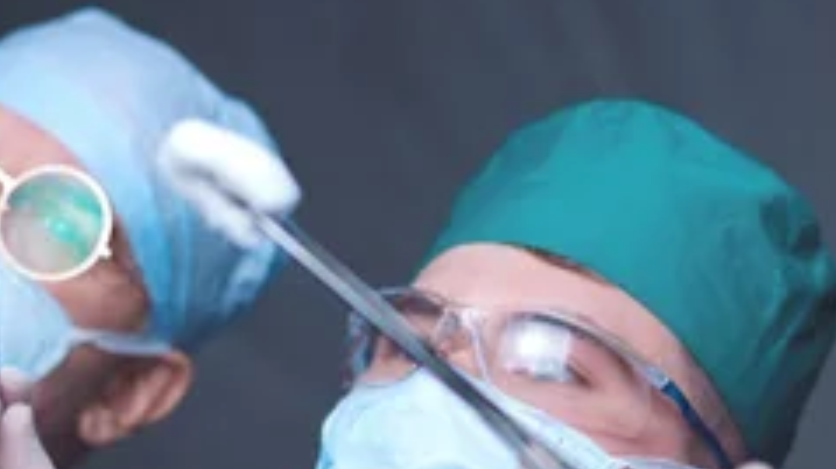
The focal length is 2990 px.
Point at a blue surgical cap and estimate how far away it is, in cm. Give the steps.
Location: (120, 152)
Opposite edges: (43, 26), (243, 309)
Apparent size = sqrt((243 - 43)**2 + (309 - 26)**2) = 347 px
True size ~ 17.9 cm
Distance from the camera = focal length * true size / apparent size = 2990 * 17.9 / 347 = 154.2 cm
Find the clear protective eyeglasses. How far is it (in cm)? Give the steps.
Location: (533, 365)
Opposite edges: (351, 316), (729, 453)
Apparent size = sqrt((729 - 351)**2 + (453 - 316)**2) = 402 px
True size ~ 16.1 cm
Distance from the camera = focal length * true size / apparent size = 2990 * 16.1 / 402 = 119.7 cm
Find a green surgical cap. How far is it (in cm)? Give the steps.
Location: (673, 246)
Opposite edges: (515, 134), (827, 355)
Apparent size = sqrt((827 - 515)**2 + (355 - 134)**2) = 382 px
True size ~ 16.0 cm
Distance from the camera = focal length * true size / apparent size = 2990 * 16.0 / 382 = 125.2 cm
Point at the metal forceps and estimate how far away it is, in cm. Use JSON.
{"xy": [508, 425], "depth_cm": 101.4}
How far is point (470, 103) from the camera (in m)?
1.772
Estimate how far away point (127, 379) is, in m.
1.582
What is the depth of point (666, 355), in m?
1.224
